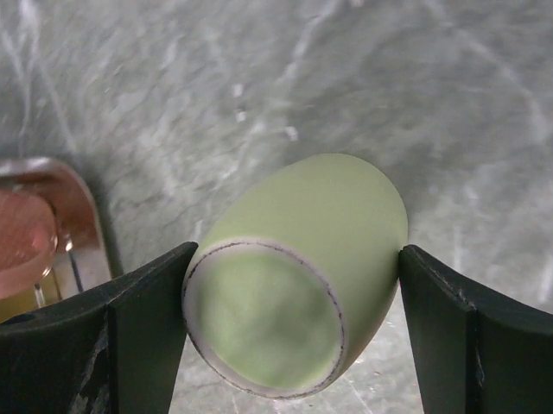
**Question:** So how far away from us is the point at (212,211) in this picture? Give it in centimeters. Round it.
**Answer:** ~24cm

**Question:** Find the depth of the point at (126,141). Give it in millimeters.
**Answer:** ~246mm

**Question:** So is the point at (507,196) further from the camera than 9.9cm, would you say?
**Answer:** yes

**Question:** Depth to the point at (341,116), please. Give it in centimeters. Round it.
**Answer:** ~19cm

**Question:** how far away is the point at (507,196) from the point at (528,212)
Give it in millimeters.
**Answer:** ~13mm

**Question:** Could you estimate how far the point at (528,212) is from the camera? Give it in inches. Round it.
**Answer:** ~7in

